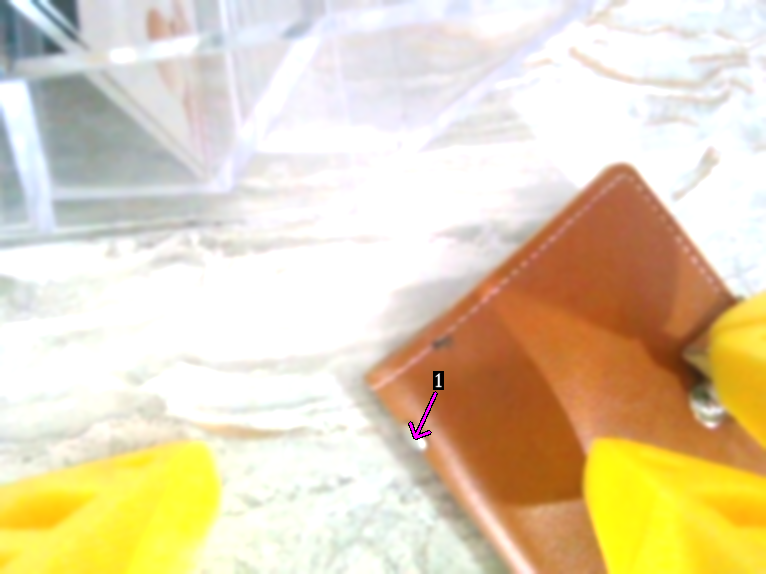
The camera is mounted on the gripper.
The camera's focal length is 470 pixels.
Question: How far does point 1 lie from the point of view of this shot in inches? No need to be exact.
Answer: Around 4 inches.

